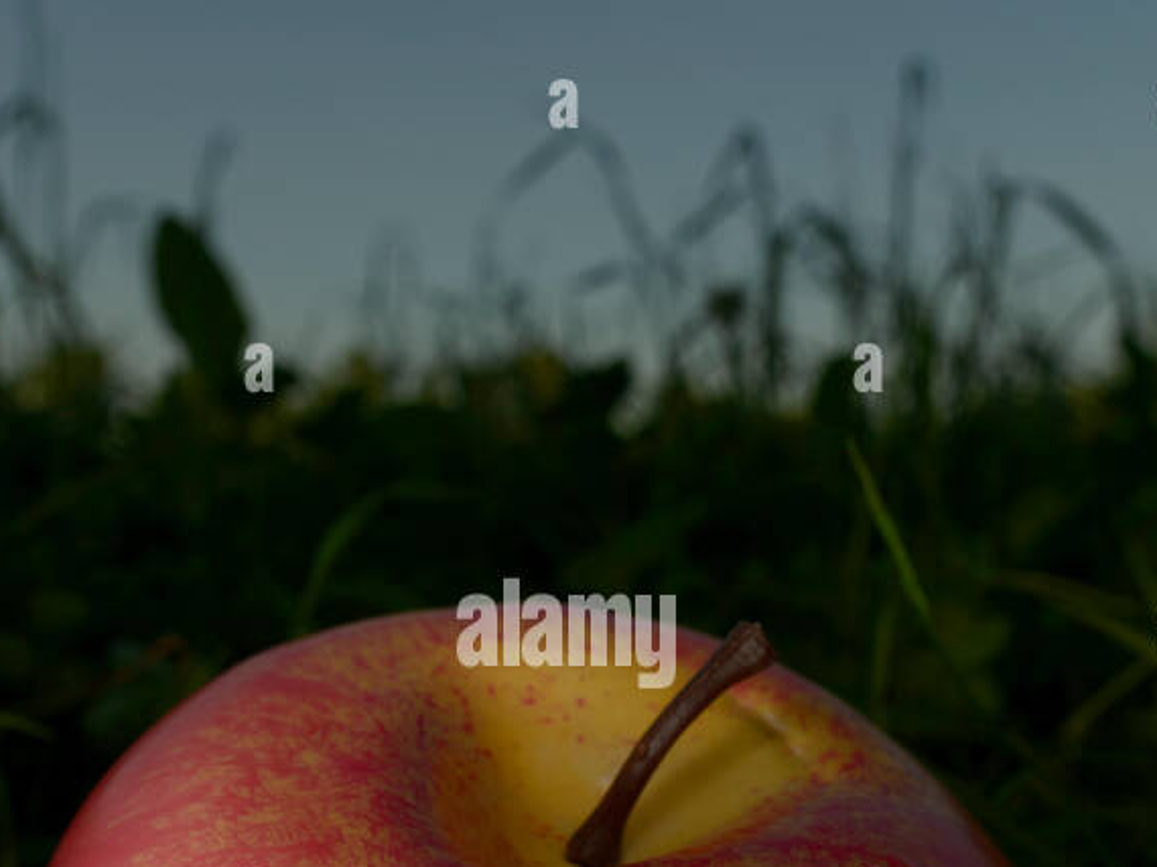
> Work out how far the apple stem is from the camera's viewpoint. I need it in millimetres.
217
